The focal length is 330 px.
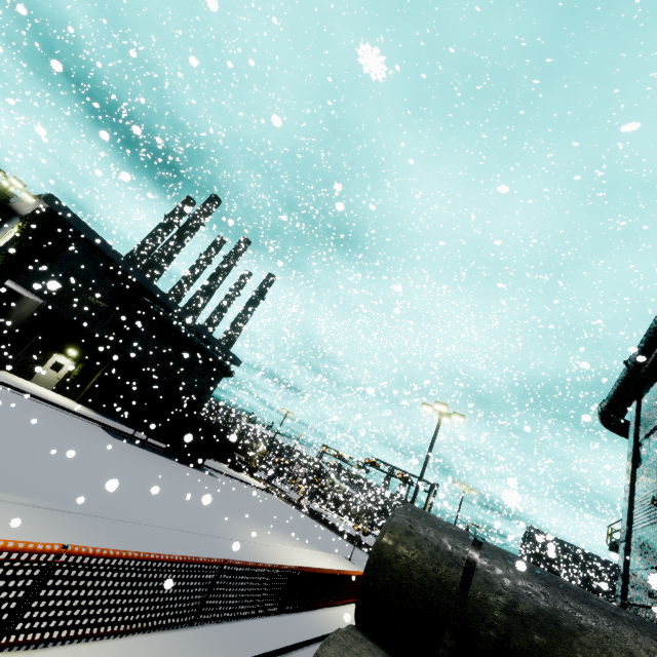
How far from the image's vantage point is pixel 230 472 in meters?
36.3

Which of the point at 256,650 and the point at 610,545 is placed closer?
the point at 256,650

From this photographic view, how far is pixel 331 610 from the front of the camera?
10867 millimetres

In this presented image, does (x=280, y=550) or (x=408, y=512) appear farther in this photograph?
(x=280, y=550)

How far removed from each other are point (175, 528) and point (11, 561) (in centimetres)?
780

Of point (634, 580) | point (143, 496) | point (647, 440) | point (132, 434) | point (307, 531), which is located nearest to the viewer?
point (143, 496)

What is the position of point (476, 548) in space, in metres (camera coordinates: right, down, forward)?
(2.11, 3.14, 4.68)

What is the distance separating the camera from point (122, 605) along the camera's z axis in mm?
4848

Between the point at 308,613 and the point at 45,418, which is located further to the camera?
the point at 45,418

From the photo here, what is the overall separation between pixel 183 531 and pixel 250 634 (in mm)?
4822

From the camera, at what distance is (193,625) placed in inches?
239

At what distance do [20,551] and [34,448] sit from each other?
10.7m

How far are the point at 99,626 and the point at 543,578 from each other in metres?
6.14

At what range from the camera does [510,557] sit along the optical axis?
4.68 m

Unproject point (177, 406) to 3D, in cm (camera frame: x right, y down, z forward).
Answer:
(-1136, 582, 2466)

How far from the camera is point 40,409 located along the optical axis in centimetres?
1802

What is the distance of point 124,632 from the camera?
4887mm

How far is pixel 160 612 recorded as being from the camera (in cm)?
544

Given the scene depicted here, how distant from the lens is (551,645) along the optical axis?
3.69 meters

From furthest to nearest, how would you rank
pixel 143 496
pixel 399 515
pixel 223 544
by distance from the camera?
1. pixel 143 496
2. pixel 223 544
3. pixel 399 515

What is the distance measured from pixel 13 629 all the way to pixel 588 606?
6.82 m

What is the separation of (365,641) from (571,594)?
266 centimetres

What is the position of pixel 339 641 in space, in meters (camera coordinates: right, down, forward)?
(0.13, 3.80, 3.99)
